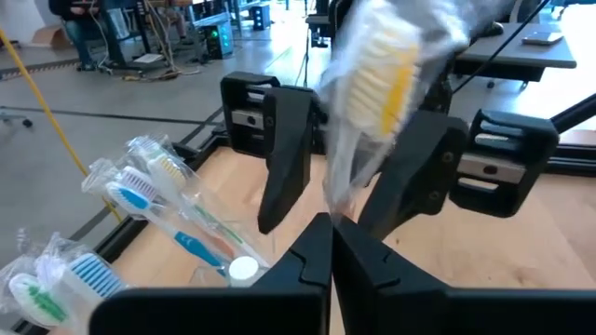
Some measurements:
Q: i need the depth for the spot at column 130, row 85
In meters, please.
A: 3.639 m
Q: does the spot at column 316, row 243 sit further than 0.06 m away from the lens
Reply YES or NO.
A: YES
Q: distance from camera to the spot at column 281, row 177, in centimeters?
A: 13.6 cm
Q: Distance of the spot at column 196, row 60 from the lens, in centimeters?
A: 439.2 cm
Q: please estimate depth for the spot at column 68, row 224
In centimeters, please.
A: 167.4 cm
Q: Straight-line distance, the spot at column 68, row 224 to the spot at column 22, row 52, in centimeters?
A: 465.8 cm
